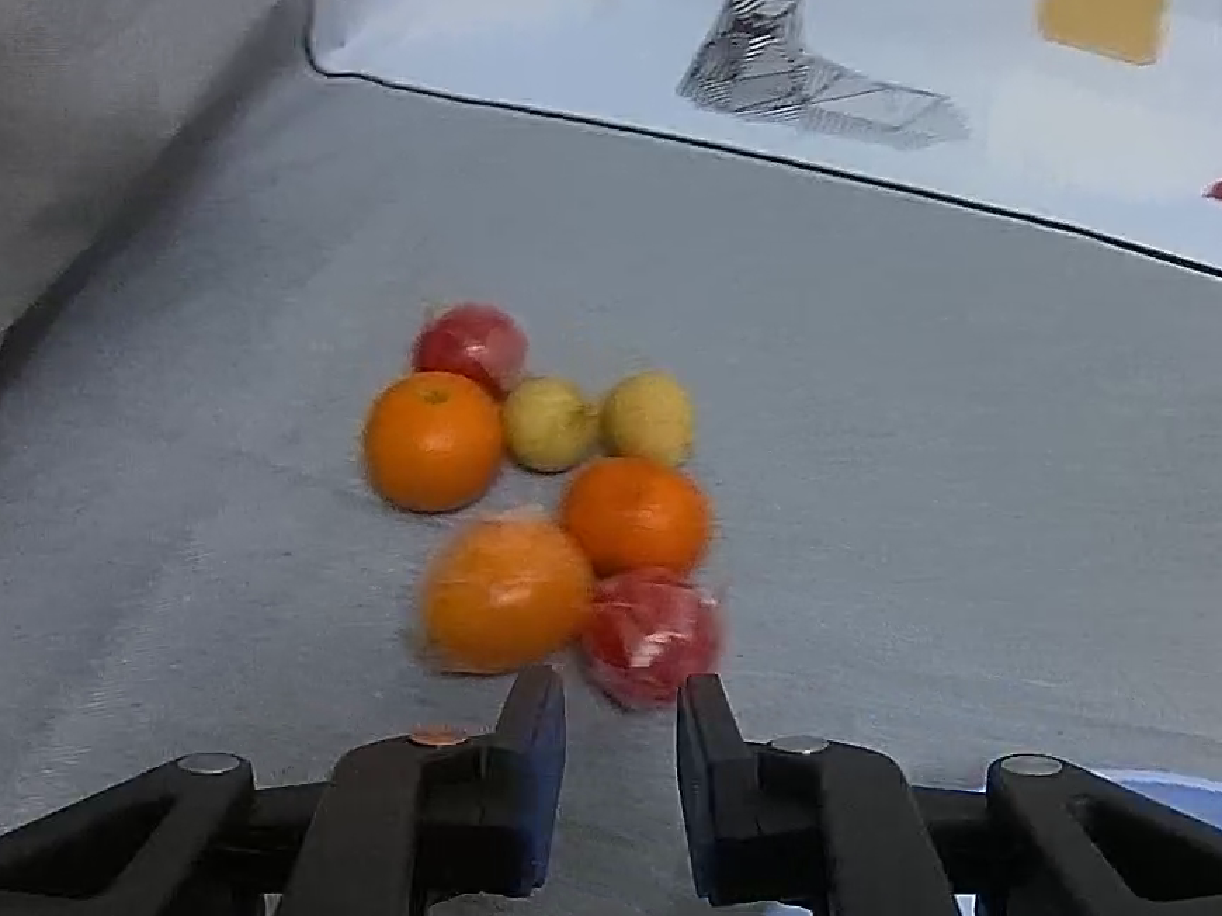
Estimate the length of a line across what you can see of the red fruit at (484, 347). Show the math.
Physical size ~ 3.2 cm
Edges: (423, 327), (524, 361)
Size in pixels = sqrt((524 - 423)**2 + (361 - 327)**2) = 107 px
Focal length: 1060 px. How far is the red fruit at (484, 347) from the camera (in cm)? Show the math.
Depth = focal length * physical size / size in pixels = 1060 * 3.2 / 107 = 31.7 cm
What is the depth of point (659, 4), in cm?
47.0
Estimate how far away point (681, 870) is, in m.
0.218
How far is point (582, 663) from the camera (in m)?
0.253
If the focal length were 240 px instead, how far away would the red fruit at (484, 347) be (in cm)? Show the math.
Depth = focal length * physical size / size in pixels = 240 * 3.2 / 107 = 7.2 cm
